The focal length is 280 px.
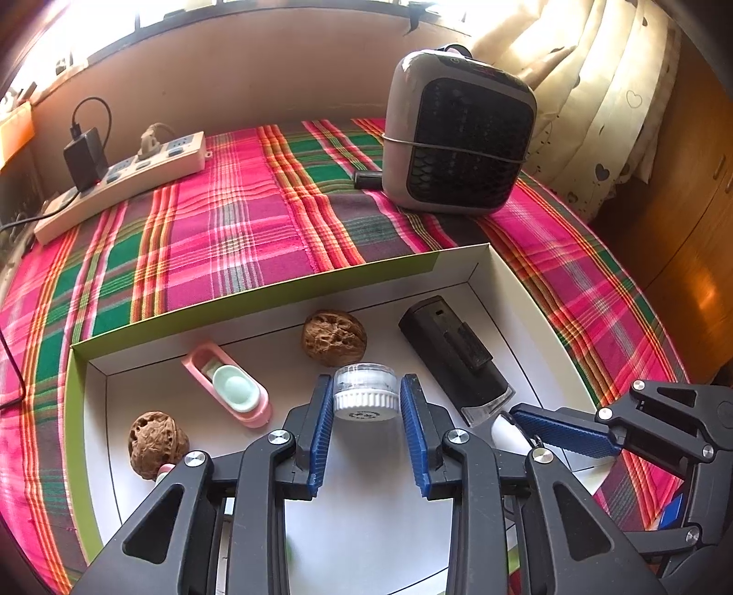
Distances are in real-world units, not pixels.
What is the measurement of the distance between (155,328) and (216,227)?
107 millimetres

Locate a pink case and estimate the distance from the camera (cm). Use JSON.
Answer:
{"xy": [227, 385], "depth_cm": 10.0}

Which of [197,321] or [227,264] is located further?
[227,264]

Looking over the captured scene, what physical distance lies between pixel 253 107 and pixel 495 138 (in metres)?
0.374

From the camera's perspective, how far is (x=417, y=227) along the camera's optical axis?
209 millimetres

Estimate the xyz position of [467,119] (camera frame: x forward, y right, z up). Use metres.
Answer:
(0.149, 0.068, 0.129)

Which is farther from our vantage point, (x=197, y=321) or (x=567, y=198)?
(x=567, y=198)

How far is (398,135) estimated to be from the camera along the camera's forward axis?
16.4 centimetres

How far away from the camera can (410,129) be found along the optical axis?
6.15 inches

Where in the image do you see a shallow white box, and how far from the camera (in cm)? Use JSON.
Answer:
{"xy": [257, 298], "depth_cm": 11.7}

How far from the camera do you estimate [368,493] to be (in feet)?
0.338

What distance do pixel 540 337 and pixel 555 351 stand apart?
0.012 metres

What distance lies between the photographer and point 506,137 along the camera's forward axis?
159 mm

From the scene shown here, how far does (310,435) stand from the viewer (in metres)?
0.078

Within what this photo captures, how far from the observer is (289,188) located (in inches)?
8.72

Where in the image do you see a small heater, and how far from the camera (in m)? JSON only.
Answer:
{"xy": [458, 133], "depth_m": 0.158}

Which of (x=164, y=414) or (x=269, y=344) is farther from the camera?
(x=269, y=344)

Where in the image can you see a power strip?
(124, 183)

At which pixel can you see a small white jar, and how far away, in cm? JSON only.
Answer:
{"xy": [365, 392], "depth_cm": 10.3}

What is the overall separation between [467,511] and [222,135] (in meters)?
0.434

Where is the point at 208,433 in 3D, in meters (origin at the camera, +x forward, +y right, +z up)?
(0.106, -0.073, -0.056)

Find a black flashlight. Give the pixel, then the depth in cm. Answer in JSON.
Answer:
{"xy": [454, 357], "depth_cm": 12.3}

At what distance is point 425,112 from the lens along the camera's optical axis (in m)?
0.146
